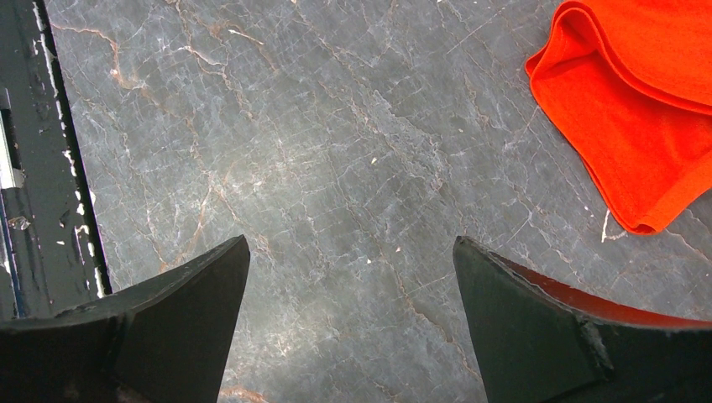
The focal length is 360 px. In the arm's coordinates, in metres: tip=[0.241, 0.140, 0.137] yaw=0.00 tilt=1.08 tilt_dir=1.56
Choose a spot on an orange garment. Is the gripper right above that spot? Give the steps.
Orange garment: at (619, 71)
Spot straight below the gripper: (350, 257)
Gap right in the picture ≈ 0.201 m
Gap up in the picture ≈ 0.135 m
Picture right, in the arm's axes = (cos(yaw), sin(yaw)) = (cos(0.00), sin(0.00)) = (1.000, 0.000)
Picture up, in the arm's axes = (-sin(yaw), cos(yaw)) = (0.000, 1.000)
Move = gap right · picture right + gap up · picture up = 0.201 · (1.000, 0.000) + 0.135 · (0.000, 1.000) = (0.201, 0.135) m
Goal = tip + move = (0.241, 0.140) + (0.201, 0.135) = (0.442, 0.275) m
Length of the move = √(0.201² + 0.135²) = 0.242 m
Lined up (within 0.02 m)? 0.242 ≥ 0.02, so no
